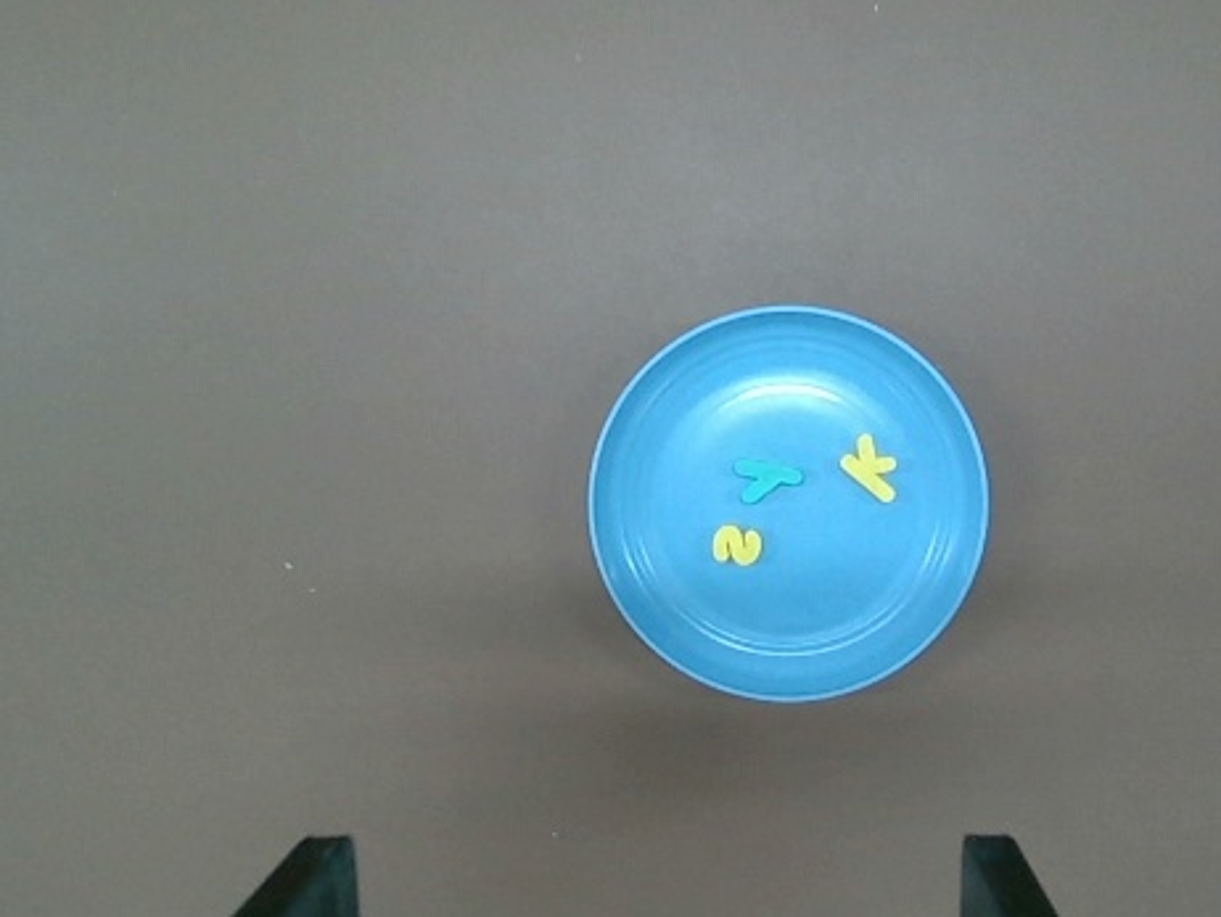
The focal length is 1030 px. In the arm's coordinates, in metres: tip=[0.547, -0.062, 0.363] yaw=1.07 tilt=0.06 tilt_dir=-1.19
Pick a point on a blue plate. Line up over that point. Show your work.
Blue plate: at (786, 474)
Going straight down, the gripper lands at: (732, 500)
Error right in the image ≈ 0.027 m
Error up in the image ≈ 0.013 m
Image right, in the arm's axes = (cos(yaw), sin(yaw)) = (cos(1.07), sin(1.07)) = (0.480, 0.877)
Image up, in the arm's axes = (-sin(yaw), cos(yaw)) = (-0.877, 0.480)
Move = error right · image right + error up · image up = 0.027 · (0.480, 0.877) + 0.013 · (-0.877, 0.480) = (0.002, 0.030) m
Target = tip + move = (0.547, -0.062) + (0.002, 0.030) = (0.549, -0.032) m
Distance to move = √(0.002² + 0.030²) = 0.030 m
Lined up already (within 0.02 m)? 0.030 ≥ 0.02, so no
